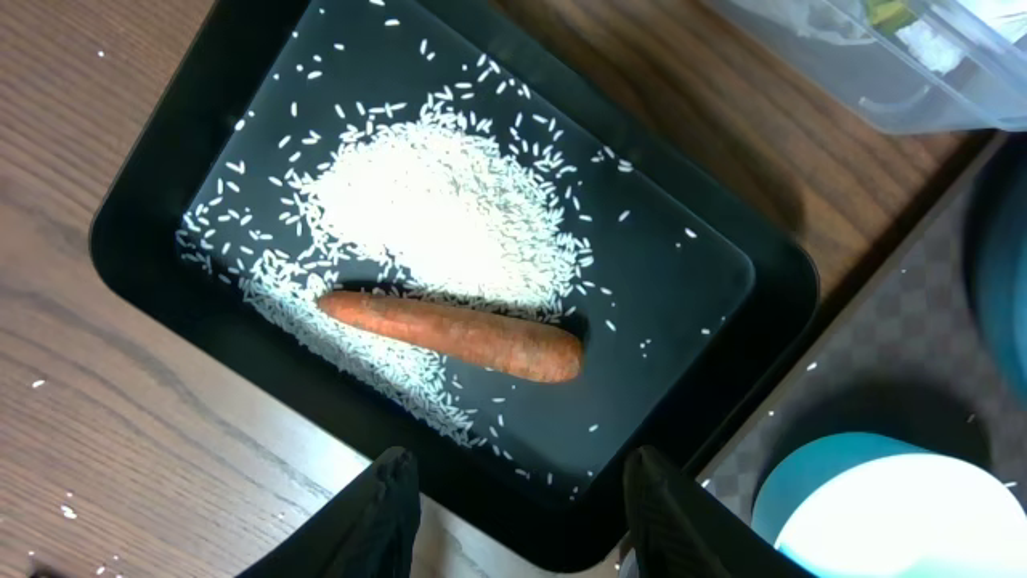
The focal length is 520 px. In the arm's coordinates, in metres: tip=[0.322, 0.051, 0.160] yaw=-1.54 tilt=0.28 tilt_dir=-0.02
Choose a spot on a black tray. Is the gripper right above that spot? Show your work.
Black tray: at (562, 530)
Spot straight below the gripper: (511, 300)
Gap right in the image ≈ 0.026 m
Gap up in the image ≈ -0.119 m
Image right, in the arm's axes = (cos(yaw), sin(yaw)) = (cos(-1.54), sin(-1.54)) = (0.031, -1.000)
Image up, in the arm's axes = (-sin(yaw), cos(yaw)) = (1.000, 0.031)
Move = gap right × image right + gap up × image up = 0.026 × (0.031, -1.000) + (-0.119) × (1.000, 0.031) = (-0.118, -0.030) m
New position = tip + move = (0.322, 0.051) + (-0.118, -0.030) = (0.204, 0.021) m
Length of the move = √((-0.118)² + (-0.030)²) = 0.122 m
Lined up (within 0.02 m)? 0.122 ≥ 0.02, so no
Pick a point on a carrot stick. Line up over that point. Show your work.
Carrot stick: at (530, 350)
Spot straight below the gripper: (511, 300)
Gap right in the image ≈ 0.008 m
Gap up in the image ≈ -0.018 m
Image right, in the arm's axes = (cos(yaw), sin(yaw)) = (cos(-1.54), sin(-1.54)) = (0.031, -1.000)
Image up, in the arm's axes = (-sin(yaw), cos(yaw)) = (1.000, 0.031)
Move = gap right × image right + gap up × image up = 0.008 × (0.031, -1.000) + (-0.018) × (1.000, 0.031) = (-0.018, -0.009) m
New position = tip + move = (0.322, 0.051) + (-0.018, -0.009) = (0.304, 0.042) m
Length of the move = √((-0.018)² + (-0.009)²) = 0.02012 m
Already lined up (within 0.02 m)? 0.02012 ≥ 0.02, so no
